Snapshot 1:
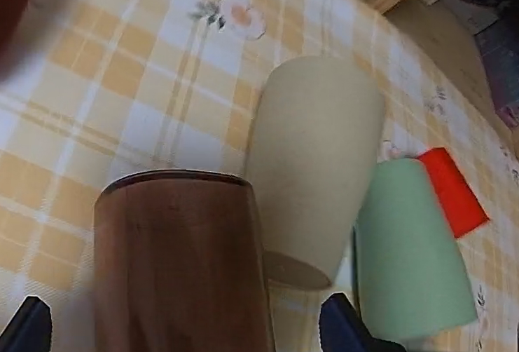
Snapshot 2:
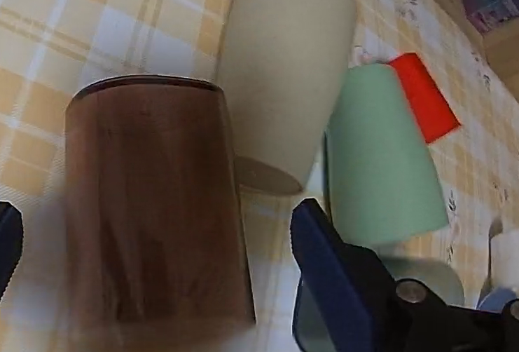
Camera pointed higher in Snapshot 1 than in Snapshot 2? yes
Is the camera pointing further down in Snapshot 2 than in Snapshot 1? yes
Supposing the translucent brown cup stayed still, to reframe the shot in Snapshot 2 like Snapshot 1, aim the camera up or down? up
